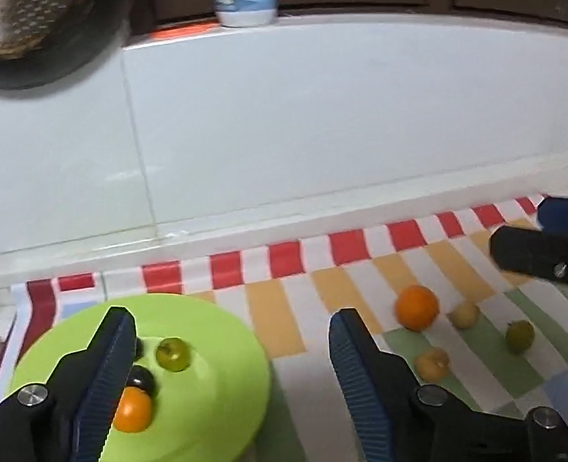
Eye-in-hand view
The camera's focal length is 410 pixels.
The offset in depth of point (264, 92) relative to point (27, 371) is 94 mm.
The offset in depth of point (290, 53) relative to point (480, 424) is 300 mm.
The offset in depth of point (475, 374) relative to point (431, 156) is -178 mm.
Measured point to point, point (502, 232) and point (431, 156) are 358 mm apart.
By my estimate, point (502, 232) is 148 mm from the camera.
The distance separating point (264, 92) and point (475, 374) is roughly 321 mm.
